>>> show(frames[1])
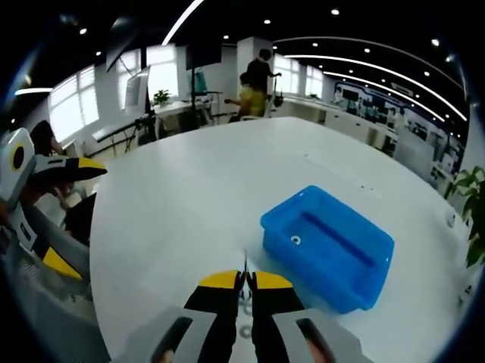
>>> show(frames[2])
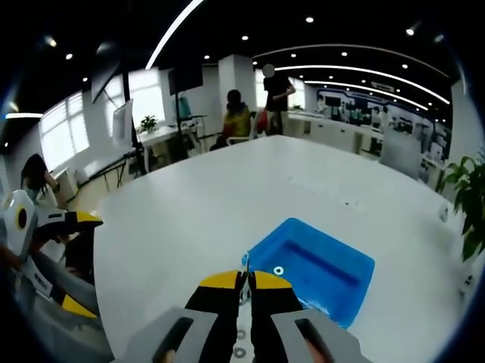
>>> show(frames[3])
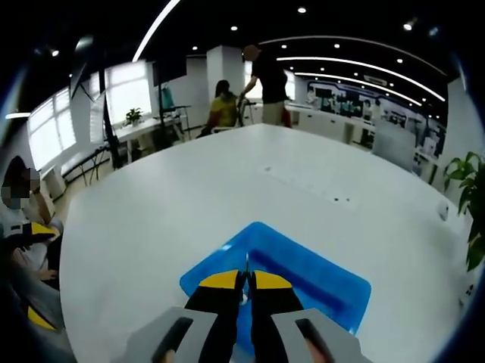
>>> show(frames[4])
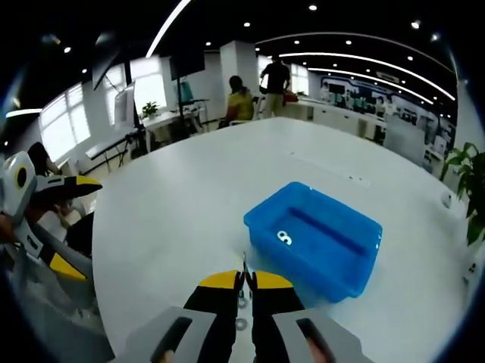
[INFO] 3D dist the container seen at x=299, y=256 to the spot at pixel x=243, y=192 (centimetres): 20.4
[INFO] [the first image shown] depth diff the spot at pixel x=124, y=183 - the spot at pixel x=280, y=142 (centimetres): -21.7
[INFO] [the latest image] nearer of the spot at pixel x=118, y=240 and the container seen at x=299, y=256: container seen at x=299, y=256
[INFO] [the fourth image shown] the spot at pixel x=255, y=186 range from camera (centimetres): 34.8
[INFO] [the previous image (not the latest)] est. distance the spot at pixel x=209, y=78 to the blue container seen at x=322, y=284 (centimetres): 456.9
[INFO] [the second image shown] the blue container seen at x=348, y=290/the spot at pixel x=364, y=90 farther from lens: spot at pixel x=364, y=90
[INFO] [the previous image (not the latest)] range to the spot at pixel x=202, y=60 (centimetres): 337.8
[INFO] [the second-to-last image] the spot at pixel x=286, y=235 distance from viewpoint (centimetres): 24.6
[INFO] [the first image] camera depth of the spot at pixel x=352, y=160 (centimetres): 47.2
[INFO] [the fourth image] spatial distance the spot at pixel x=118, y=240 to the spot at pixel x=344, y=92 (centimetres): 571.4
